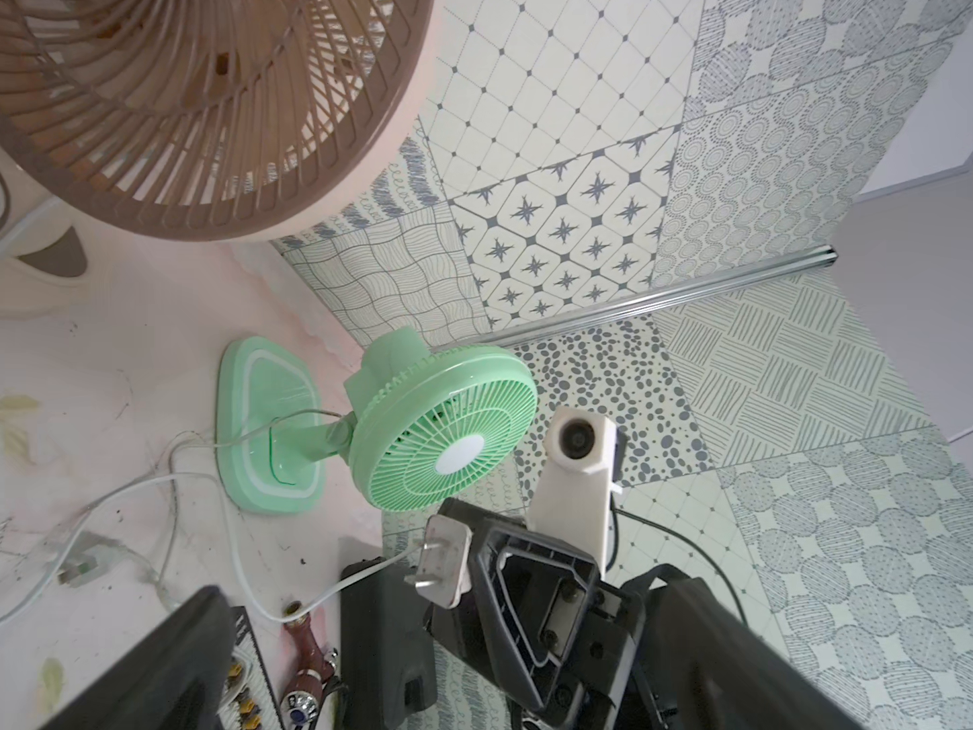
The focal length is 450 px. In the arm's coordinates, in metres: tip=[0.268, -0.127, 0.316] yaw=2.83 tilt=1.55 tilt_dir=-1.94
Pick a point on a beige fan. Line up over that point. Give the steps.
Beige fan: at (203, 96)
Where the gripper would land: left of the picture
Gap right in the picture ≈ -0.114 m, after correcting for the viewing angle (in raw pixels, the point is right of the landing spot)
Gap up in the picture ≈ 0.168 m
Picture right, in the arm's axes = (cos(yaw), sin(yaw)) = (cos(2.83), sin(2.83)) = (-0.952, 0.307)
Picture up, in the arm's axes = (-sin(yaw), cos(yaw)) = (-0.307, -0.952)
Move = gap right × picture right + gap up × picture up = -0.114 × (-0.952, 0.307) + 0.168 × (-0.307, -0.952) = (0.057, -0.195) m
New position = tip + move = (0.268, -0.127) + (0.057, -0.195) = (0.325, -0.322) m
Distance to move = √(0.057² + (-0.195)²) = 0.203 m
Lined up before the move (within 0.02 m)? 0.203 ≥ 0.02, so no
